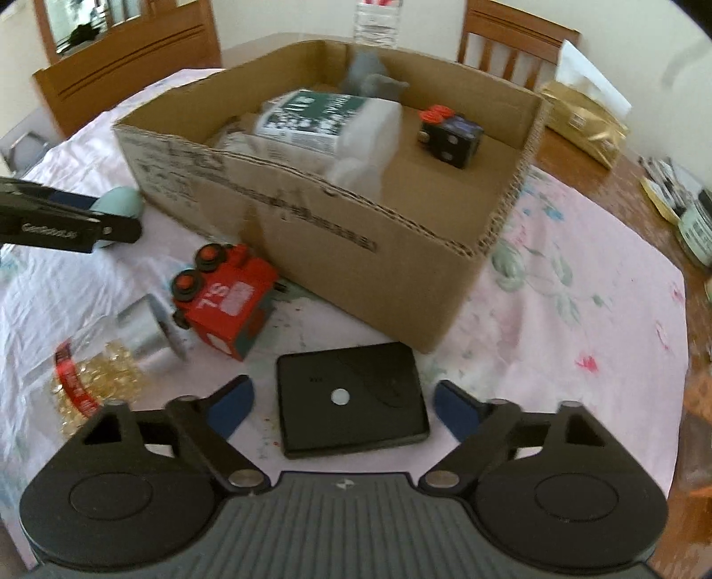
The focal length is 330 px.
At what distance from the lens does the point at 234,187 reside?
141mm

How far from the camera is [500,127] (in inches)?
10.16

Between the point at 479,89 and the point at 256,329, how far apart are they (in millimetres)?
284

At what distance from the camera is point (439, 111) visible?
0.231 meters

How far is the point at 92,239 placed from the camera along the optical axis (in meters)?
0.143

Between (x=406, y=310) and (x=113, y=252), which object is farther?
(x=113, y=252)

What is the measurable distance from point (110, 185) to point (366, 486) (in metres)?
0.331

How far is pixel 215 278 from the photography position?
157mm

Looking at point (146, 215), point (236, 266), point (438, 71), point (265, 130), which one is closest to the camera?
point (236, 266)

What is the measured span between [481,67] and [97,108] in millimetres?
1111

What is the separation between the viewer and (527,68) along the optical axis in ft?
2.489

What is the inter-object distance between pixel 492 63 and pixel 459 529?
125.2 centimetres

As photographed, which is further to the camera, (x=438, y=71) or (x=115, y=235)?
(x=438, y=71)

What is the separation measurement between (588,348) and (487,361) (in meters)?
0.079

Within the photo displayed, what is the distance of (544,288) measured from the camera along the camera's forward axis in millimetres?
191

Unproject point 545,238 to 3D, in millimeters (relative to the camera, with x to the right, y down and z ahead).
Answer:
(152, -51, 215)

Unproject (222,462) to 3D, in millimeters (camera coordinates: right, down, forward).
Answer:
(-26, 33, 61)

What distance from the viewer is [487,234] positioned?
0.348 ft

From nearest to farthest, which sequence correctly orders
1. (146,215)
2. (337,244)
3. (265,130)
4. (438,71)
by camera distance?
1. (337,244)
2. (265,130)
3. (146,215)
4. (438,71)

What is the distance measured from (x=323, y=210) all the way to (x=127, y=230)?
5.88 inches

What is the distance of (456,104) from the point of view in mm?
267

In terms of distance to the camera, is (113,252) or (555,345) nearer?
(555,345)

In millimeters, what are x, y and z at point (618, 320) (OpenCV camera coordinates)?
(198, 10, 179)
